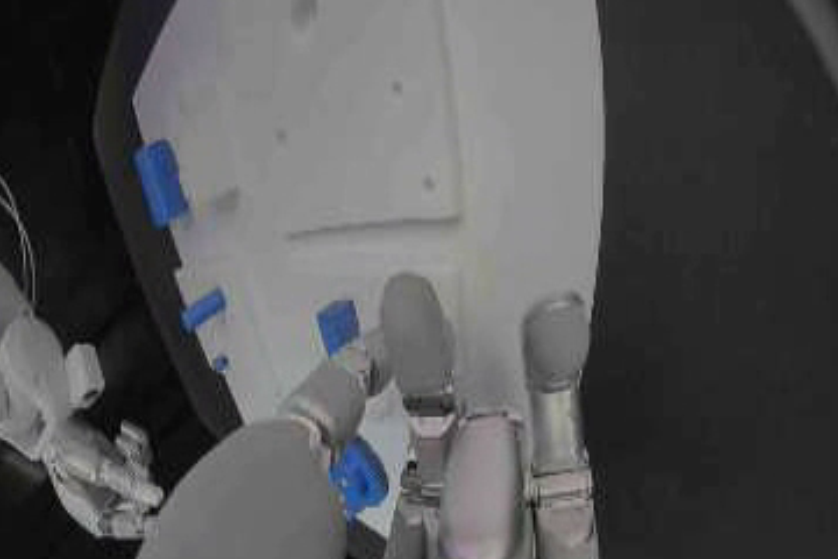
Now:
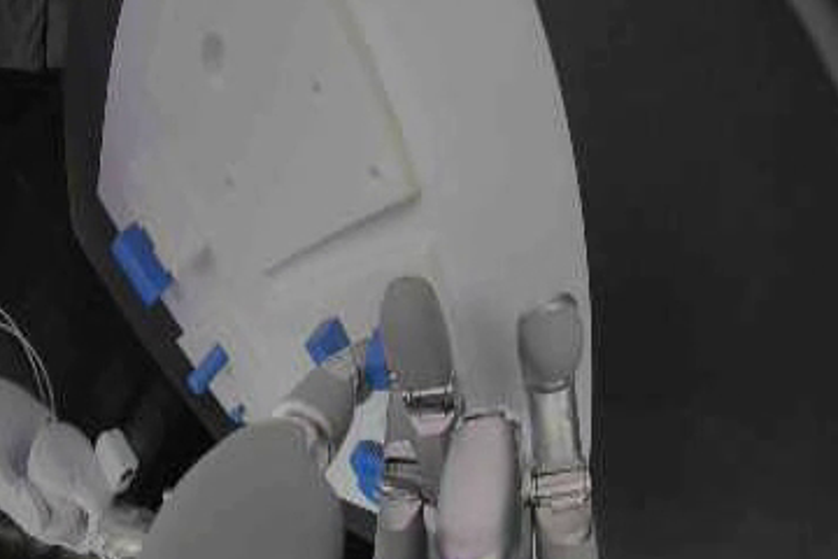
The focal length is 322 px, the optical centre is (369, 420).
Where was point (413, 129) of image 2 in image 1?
[471, 159]
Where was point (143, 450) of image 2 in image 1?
[110, 373]
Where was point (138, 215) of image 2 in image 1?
[171, 136]
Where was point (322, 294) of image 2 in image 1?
[341, 274]
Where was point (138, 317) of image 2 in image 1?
[136, 236]
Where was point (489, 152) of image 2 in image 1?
[533, 207]
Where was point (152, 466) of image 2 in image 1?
[116, 393]
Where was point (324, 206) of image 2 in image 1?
[370, 195]
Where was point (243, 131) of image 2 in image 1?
[309, 95]
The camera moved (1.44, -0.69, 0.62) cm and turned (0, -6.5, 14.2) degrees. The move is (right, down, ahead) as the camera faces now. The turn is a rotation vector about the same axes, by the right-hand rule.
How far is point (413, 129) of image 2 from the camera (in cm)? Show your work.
Match in image 1: (471, 159)
Lens distortion: too large to triangulate
Depth ≈ 9.5 cm
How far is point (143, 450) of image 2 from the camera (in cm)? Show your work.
Match in image 1: (110, 373)
Lens distortion: too large to triangulate
Depth ≈ 108.4 cm
